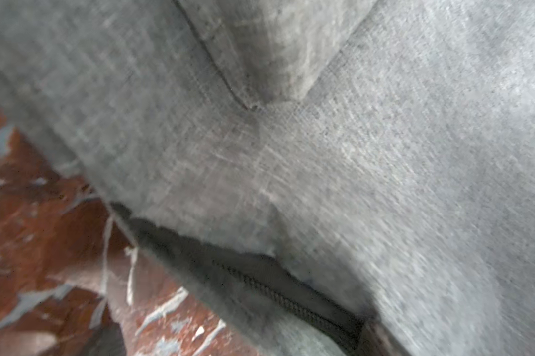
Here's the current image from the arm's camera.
gripper-frame offset to the grey fabric located at (x=417, y=186) = right 6.3 cm; up 2.2 cm; forward 3.9 cm
